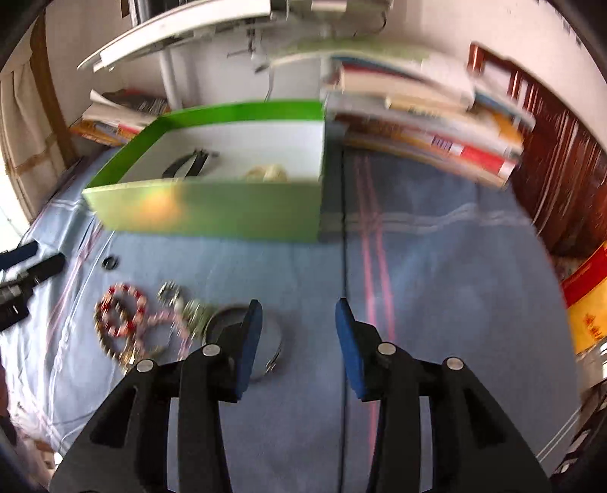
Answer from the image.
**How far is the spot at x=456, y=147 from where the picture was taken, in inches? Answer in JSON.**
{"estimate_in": 10.4}

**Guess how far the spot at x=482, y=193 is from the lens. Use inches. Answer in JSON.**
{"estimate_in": 10.3}

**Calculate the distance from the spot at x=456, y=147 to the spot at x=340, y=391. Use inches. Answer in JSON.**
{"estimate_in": 13.4}

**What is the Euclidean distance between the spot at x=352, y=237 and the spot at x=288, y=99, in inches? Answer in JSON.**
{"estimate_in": 8.6}

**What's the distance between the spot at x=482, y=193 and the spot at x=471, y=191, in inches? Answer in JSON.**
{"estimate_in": 1.4}

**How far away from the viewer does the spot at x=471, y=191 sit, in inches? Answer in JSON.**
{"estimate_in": 9.9}

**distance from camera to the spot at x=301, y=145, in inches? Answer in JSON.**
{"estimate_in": 13.2}

